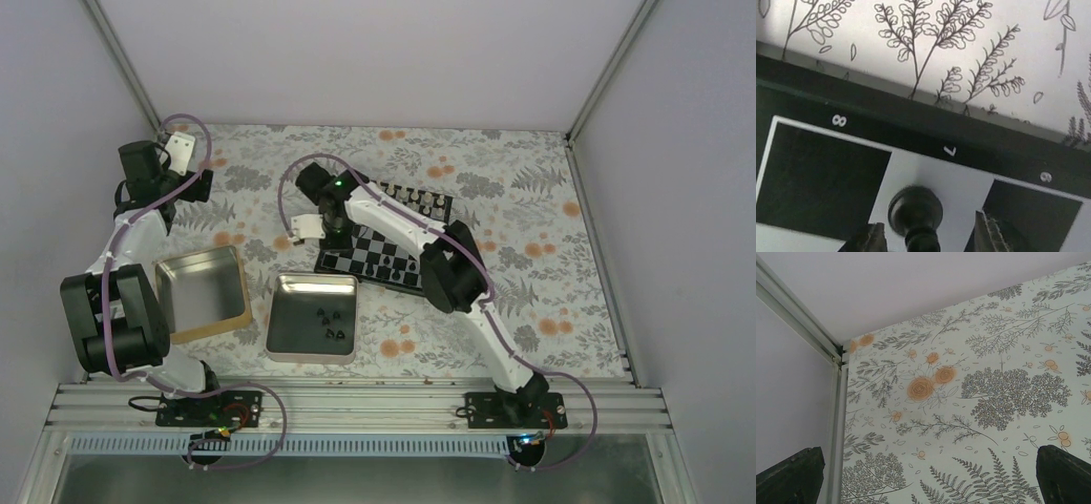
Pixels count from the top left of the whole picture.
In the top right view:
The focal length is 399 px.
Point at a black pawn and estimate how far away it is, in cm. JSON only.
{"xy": [917, 219], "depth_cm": 10.7}
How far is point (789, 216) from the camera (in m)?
0.112
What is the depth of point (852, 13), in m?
0.114
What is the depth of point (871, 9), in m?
0.114
